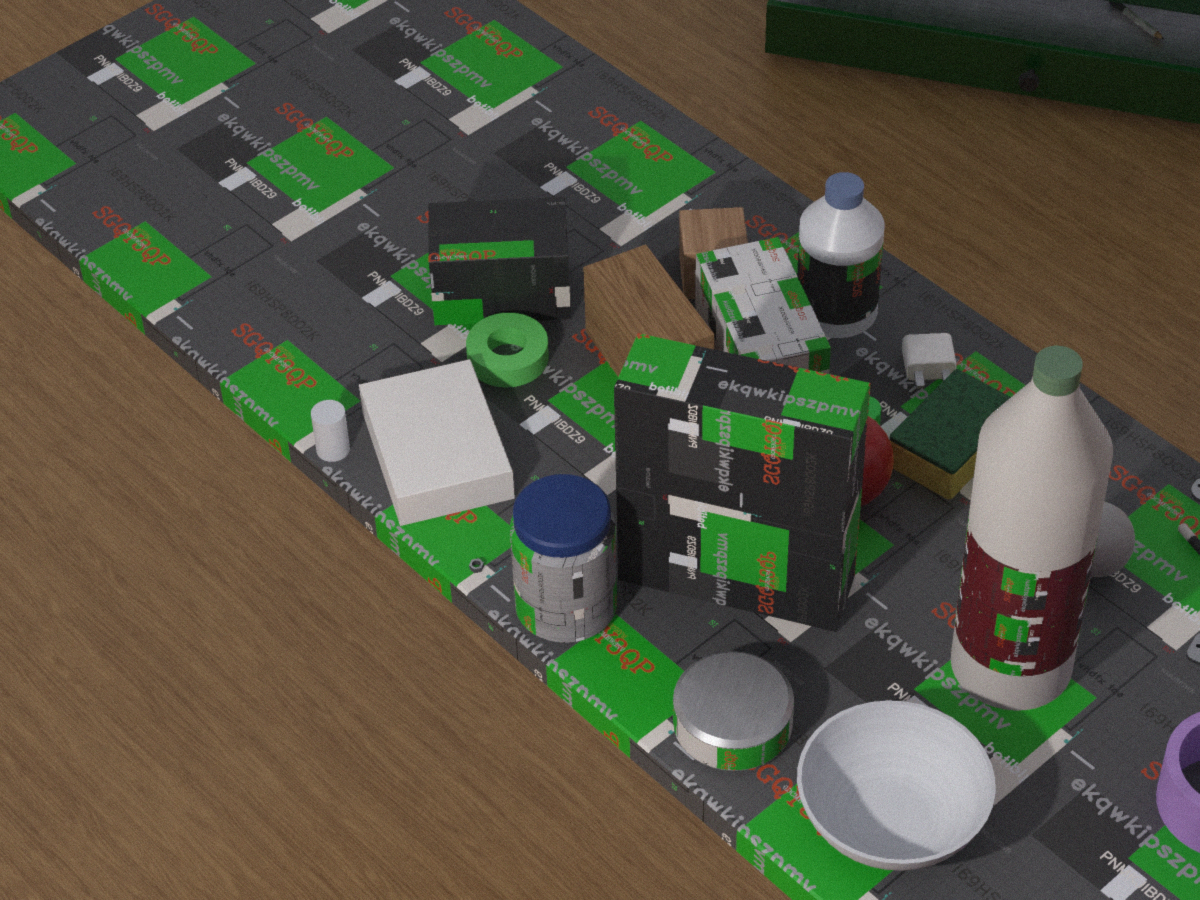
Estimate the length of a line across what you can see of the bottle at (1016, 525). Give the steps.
Real span ≈ 8.6 cm
Endpoints: (968, 519), (1097, 536)
Apparent span = √((1097 - 968)² + (536 - 519)²) = 130 px
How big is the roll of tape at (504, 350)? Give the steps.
Real span ≈ 6.4 cm
Endpoints: (467, 350), (547, 350)
Apparent span = 547 - 467 = 80 px
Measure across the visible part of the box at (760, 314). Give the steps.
Real span ≈ 7.8 cm
Endpoints: (714, 336), (804, 294)
Apparent span = √((804 - 714)² + (336 - 294)²) = 99 px
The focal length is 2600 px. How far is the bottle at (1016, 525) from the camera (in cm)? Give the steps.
Distance = focal length · real span / apparent span = 2600 · 8.6 / 130 = 172.0 cm
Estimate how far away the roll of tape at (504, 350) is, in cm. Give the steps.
Distance = focal length · real span / apparent span = 2600 · 6.4 / 80 = 208.0 cm
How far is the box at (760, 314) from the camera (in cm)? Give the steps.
Distance = focal length · real span / apparent span = 2600 · 7.8 / 99 = 204.8 cm
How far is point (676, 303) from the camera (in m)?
2.039
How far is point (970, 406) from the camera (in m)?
2.008
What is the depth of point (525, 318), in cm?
210.7
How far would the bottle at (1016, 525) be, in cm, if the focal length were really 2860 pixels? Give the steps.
Distance = focal length · real span / apparent span = 2860 · 8.6 / 130 = 189.2 cm
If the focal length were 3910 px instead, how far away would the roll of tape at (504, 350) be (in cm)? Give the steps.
Distance = focal length · real span / apparent span = 3910 · 6.4 / 80 = 312.8 cm
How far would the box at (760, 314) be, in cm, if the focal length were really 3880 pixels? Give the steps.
Distance = focal length · real span / apparent span = 3880 · 7.8 / 99 = 305.7 cm
